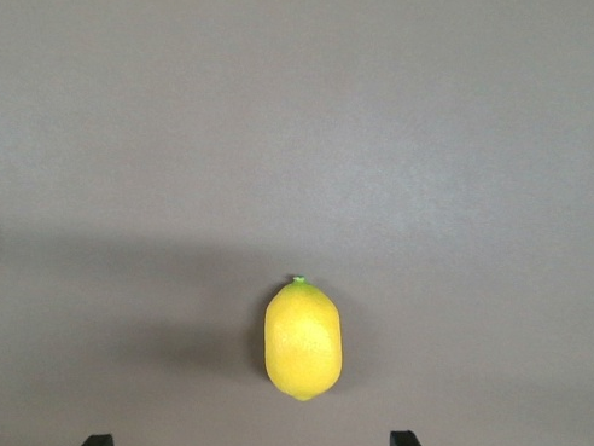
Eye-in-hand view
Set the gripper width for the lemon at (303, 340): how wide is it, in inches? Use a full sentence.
The lemon at (303, 340) is approximately 2.3 in in width.

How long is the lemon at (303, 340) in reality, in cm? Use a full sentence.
The longest measurement of the lemon at (303, 340) is around 9.5 cm.

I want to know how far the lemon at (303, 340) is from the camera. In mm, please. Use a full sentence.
From the viewpoint of this photo, the lemon at (303, 340) is 331 mm away.

